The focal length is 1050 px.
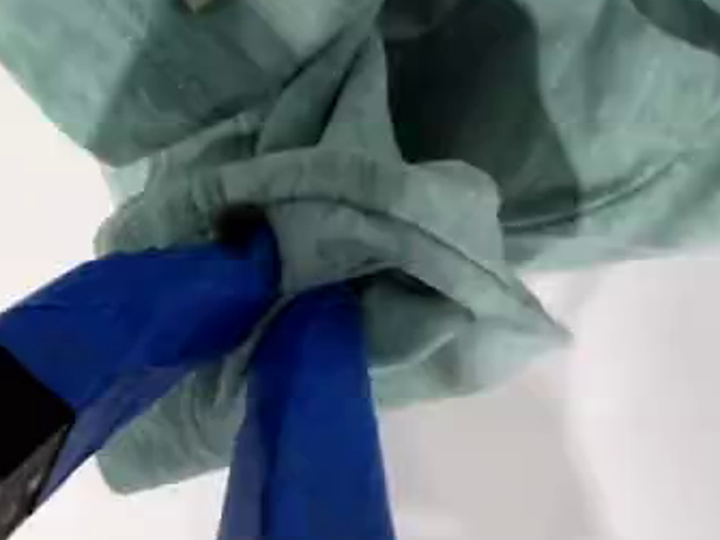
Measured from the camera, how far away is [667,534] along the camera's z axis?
0.211m

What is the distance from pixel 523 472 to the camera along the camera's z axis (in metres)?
0.221

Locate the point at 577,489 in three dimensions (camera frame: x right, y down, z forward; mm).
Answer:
(44, 45, 216)

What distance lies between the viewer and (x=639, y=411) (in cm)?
20.5

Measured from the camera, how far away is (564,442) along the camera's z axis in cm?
21.4

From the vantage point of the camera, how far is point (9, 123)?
10.23 inches

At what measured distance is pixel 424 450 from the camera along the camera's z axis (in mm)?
232

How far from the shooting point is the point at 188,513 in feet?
0.911

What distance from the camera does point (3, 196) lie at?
269 millimetres

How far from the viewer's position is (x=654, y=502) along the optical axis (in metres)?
0.209
